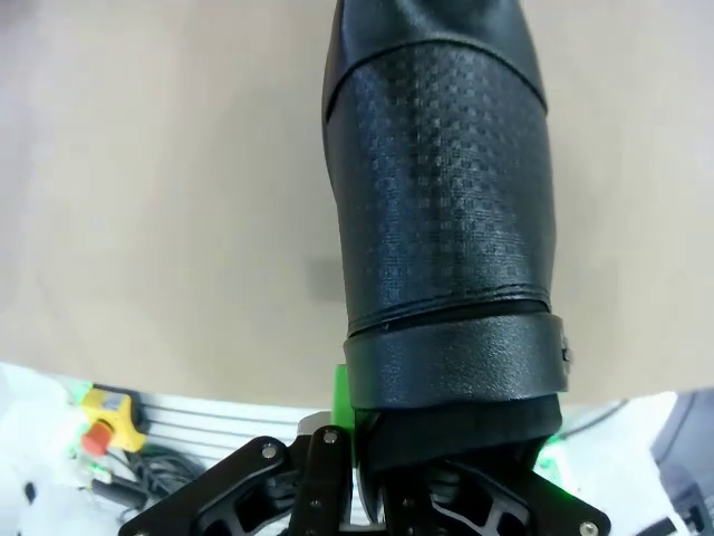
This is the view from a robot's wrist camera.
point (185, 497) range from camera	80 millimeters
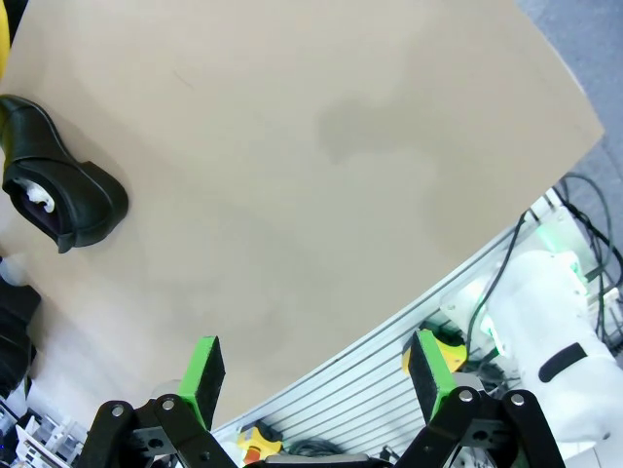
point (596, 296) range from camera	391 millimeters
